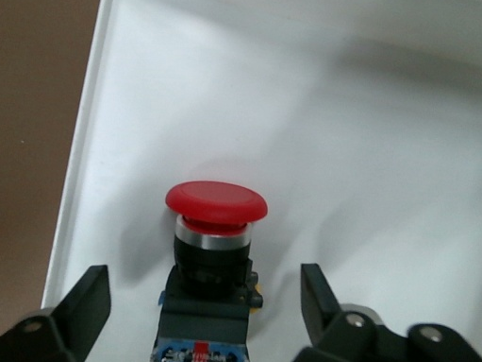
left-right and up-down from the gripper's centerline to the button at x=214, y=238: Right by 0.01 m and up by 0.03 m.
depth to the button at x=214, y=238: 0.13 m.
